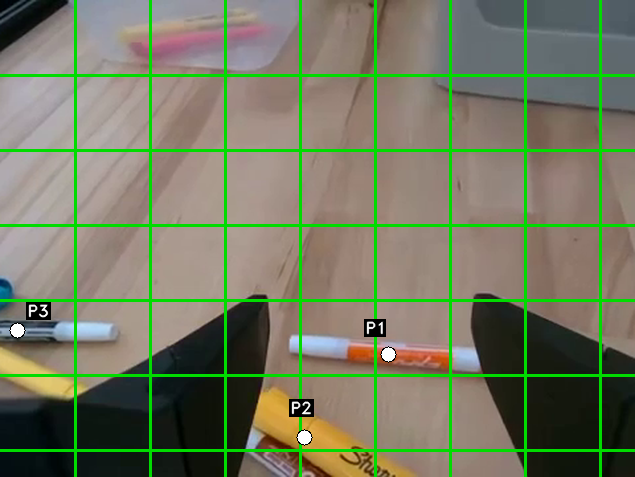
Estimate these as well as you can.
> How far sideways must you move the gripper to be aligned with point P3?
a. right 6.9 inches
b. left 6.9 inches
b
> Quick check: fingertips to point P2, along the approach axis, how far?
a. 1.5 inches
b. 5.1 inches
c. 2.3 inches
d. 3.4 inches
a
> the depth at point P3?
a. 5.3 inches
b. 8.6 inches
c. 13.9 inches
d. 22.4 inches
b
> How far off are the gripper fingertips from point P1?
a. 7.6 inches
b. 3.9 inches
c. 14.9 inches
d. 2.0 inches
b
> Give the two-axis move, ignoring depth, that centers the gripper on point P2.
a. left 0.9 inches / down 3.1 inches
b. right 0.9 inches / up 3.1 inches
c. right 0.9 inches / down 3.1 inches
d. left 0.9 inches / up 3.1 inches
a
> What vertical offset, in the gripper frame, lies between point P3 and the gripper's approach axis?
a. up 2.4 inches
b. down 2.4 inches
b
